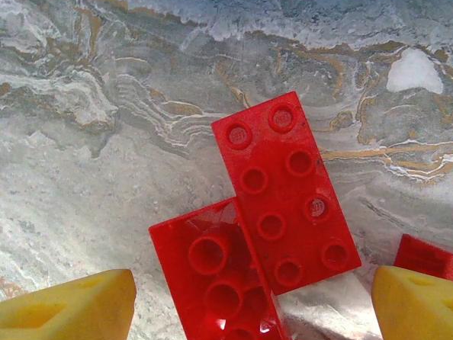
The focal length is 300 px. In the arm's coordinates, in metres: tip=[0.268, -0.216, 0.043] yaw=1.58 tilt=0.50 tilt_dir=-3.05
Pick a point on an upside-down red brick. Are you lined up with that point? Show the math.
Upside-down red brick: pixel (217, 287)
Spot straight below the gripper: (253, 276)
Gap right in the image ≈ -0.012 m
Gap up in the image ≈ -0.004 m
Image right, in the arm's axes = (cos(yaw), sin(yaw)) = (cos(1.58), sin(1.58)) = (-0.009, 1.000)
Image up, in the arm's axes = (-sin(yaw), cos(yaw)) = (-1.000, -0.009)
Move = gap right × image right + gap up × image up = -0.012 × (-0.009, 1.000) + (-0.004) × (-1.000, -0.009) = (0.004, -0.012) m
New position = tip + move = (0.268, -0.216) + (0.004, -0.012) = (0.272, -0.228) m
Length of the move = √(0.004² + (-0.012)²) = 0.013 m
Lined up (within 0.02 m)? 0.013 < 0.02, so yes
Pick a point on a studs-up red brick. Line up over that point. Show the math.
Studs-up red brick: pixel (286, 191)
Spot straight below the gripper: (253, 276)
Gap right in the image ≈ 0.011 m
Gap up in the image ≈ 0.029 m
Image right, in the arm's axes = (cos(yaw), sin(yaw)) = (cos(1.58), sin(1.58)) = (-0.009, 1.000)
Image up, in the arm's axes = (-sin(yaw), cos(yaw)) = (-1.000, -0.009)
Move = gap right × image right + gap up × image up = 0.011 × (-0.009, 1.000) + 0.029 × (-1.000, -0.009) = (-0.029, 0.011) m
New position = tip + move = (0.268, -0.216) + (-0.029, 0.011) = (0.239, -0.205) m
Length of the move = √((-0.029)² + 0.011²) = 0.031 m
Lined up already (within 0.02 m)? 0.031 ≥ 0.02, so no
